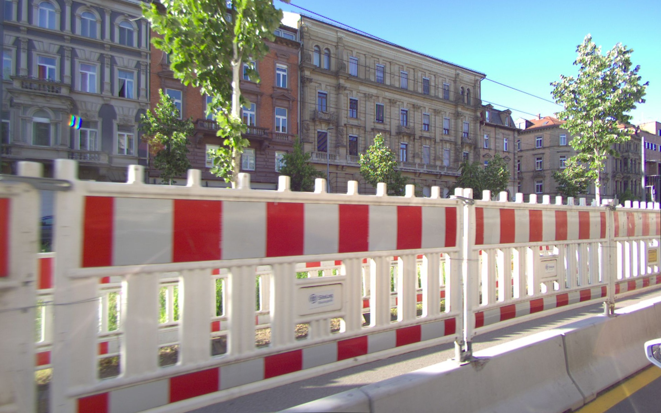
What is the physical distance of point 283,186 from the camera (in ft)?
89.0

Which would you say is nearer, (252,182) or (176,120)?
(176,120)

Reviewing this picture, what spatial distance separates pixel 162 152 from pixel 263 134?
53.7ft

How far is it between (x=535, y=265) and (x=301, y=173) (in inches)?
803

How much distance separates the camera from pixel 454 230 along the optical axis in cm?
225

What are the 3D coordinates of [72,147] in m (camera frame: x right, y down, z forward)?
(-16.81, -3.82, 21.90)

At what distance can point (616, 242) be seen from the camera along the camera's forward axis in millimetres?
3555

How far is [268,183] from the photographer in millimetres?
29778

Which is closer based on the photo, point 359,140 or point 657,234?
point 657,234

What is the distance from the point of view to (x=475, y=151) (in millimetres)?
43225

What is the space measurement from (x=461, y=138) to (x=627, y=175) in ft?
146

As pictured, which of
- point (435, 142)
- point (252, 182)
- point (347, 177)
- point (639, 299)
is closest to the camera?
point (639, 299)

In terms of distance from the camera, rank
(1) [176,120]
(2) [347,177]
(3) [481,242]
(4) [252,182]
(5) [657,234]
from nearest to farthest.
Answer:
(3) [481,242], (5) [657,234], (1) [176,120], (4) [252,182], (2) [347,177]

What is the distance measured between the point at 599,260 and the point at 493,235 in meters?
1.77

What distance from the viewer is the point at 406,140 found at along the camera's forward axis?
38.1 meters

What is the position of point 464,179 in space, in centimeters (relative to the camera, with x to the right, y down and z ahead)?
(1369, -296, 3528)

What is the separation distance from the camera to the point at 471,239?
2234 mm

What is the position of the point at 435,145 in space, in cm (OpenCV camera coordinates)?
(1210, -719, 4003)

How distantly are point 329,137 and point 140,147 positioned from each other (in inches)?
635

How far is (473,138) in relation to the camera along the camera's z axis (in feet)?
142

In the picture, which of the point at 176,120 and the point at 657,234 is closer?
the point at 657,234

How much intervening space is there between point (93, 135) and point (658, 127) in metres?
103

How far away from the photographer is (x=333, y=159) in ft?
106
